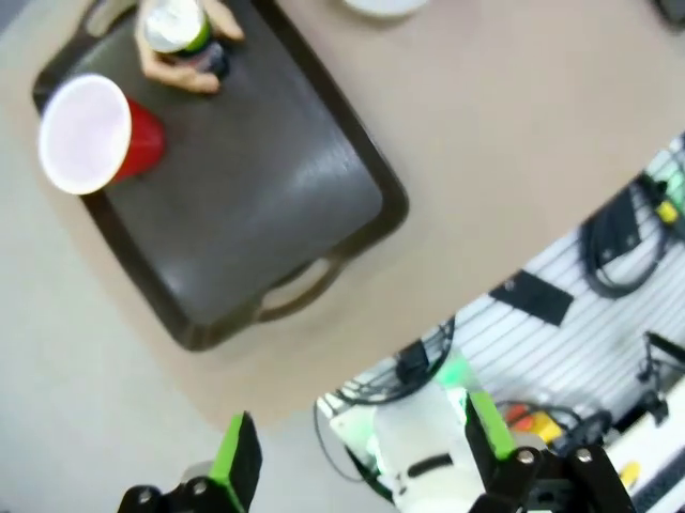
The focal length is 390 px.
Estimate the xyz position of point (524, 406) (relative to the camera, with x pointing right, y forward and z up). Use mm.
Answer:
(376, 667, -280)

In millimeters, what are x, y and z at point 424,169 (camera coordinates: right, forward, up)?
(95, 396, 101)

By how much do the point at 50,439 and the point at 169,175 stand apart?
0.467 metres

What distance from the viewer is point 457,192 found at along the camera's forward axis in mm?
403

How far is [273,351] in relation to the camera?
1.393 ft

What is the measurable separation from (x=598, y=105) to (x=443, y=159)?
0.226m

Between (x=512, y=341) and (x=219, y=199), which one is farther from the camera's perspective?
(x=512, y=341)

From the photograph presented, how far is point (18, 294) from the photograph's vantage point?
0.386 meters

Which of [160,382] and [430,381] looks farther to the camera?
[430,381]

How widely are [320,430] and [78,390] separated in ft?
1.237

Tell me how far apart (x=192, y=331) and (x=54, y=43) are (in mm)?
389

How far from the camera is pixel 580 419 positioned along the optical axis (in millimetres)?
668

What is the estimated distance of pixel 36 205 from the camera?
0.363 metres

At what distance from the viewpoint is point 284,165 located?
38.1cm

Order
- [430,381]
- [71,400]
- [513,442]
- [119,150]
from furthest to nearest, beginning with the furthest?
[430,381], [71,400], [119,150], [513,442]

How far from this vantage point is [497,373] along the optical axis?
653 millimetres

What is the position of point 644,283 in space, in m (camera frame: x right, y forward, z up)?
(0.637, 0.615, -0.039)

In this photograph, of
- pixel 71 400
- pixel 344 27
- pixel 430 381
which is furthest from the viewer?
pixel 430 381

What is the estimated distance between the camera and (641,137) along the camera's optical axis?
37.7 cm

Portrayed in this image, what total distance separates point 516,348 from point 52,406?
772 millimetres

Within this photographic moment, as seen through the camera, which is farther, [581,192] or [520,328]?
[520,328]

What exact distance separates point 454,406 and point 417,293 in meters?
0.303

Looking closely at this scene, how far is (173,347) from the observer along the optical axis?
1.367 ft
